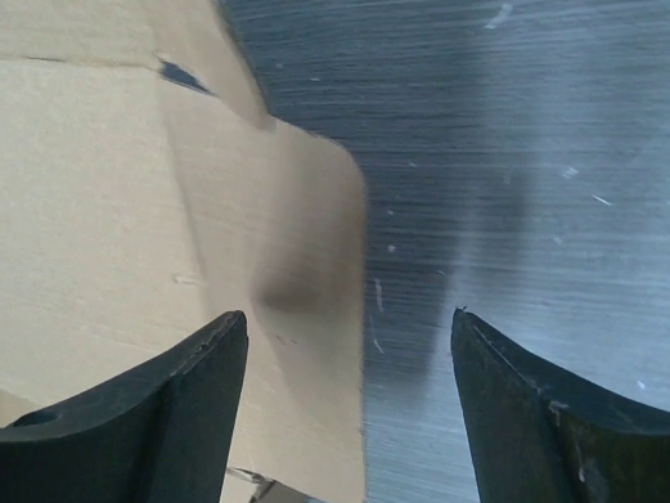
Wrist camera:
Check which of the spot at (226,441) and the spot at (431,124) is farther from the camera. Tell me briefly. The more distant is the spot at (431,124).
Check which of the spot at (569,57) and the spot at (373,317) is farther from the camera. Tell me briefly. The more distant is the spot at (373,317).
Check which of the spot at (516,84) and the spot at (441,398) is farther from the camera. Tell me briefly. The more distant is the spot at (441,398).
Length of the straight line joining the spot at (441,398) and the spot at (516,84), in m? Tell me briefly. About 0.151 meters.
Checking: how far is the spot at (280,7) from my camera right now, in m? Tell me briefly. It's 0.250 meters away.
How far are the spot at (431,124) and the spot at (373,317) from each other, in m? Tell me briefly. Best guess: 0.098 meters.
